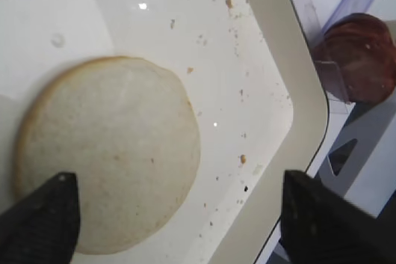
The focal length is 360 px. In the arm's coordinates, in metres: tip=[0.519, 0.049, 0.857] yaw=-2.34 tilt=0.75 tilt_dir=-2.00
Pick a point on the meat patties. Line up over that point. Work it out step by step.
Meat patties: pixel (358, 57)
Spot straight below the gripper: (95, 161)
Offset right in the picture ≈ 0.182 m
Offset up in the picture ≈ 0.046 m
Picture right, in the arm's axes = (cos(yaw), sin(yaw)) = (cos(-2.34), sin(-2.34)) = (-0.696, -0.718)
Picture up, in the arm's axes = (-sin(yaw), cos(yaw)) = (0.718, -0.696)
Move = offset right × picture right + offset up × picture up = 0.182 × (-0.696, -0.718) + 0.046 × (0.718, -0.696) = (-0.094, -0.163) m
New position = tip + move = (0.519, 0.049) + (-0.094, -0.163) = (0.425, -0.114) m
Distance to move = √((-0.094)² + (-0.163)²) = 0.188 m
Lined up before the move (within 0.02 m)? 0.188 ≥ 0.02, so no
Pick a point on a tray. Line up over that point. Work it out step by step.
Tray: pixel (297, 100)
Spot straight below the gripper: (95, 161)
Offset right in the picture ≈ 0.176 m
Offset up in the picture ≈ 0.015 m
Picture right, in the arm's axes = (cos(yaw), sin(yaw)) = (cos(-2.34), sin(-2.34)) = (-0.696, -0.718)
Picture up, in the arm's axes = (-sin(yaw), cos(yaw)) = (0.718, -0.696)
Move = offset right × picture right + offset up × picture up = 0.176 × (-0.696, -0.718) + 0.015 × (0.718, -0.696) = (-0.112, -0.137) m
New position = tip + move = (0.519, 0.049) + (-0.112, -0.137) = (0.407, -0.088) m
Distance to move = √((-0.112)² + (-0.137)²) = 0.177 m
Lined up before the move (within 0.02 m)? 0.177 ≥ 0.02, so no
